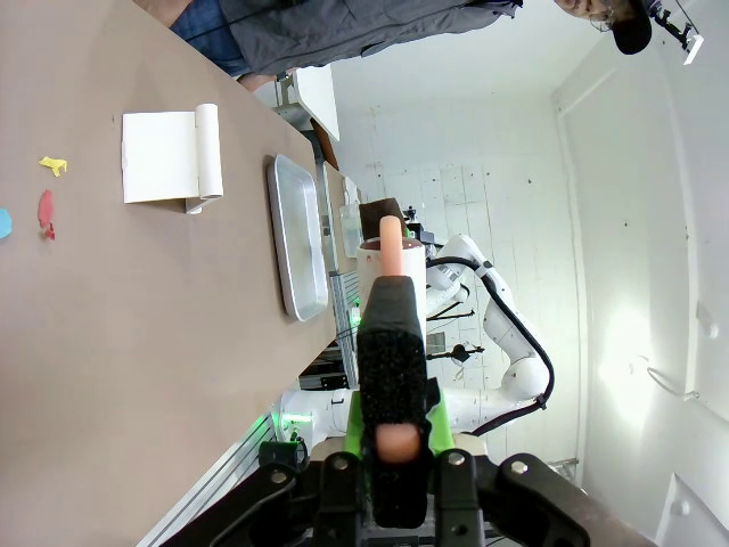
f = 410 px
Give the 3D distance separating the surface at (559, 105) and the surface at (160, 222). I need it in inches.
153
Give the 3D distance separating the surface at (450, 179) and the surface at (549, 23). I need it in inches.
70
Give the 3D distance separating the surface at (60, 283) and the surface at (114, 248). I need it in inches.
3
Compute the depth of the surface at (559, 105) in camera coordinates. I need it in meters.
3.34
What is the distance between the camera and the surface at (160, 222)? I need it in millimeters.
447
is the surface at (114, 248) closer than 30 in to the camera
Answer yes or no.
Yes.
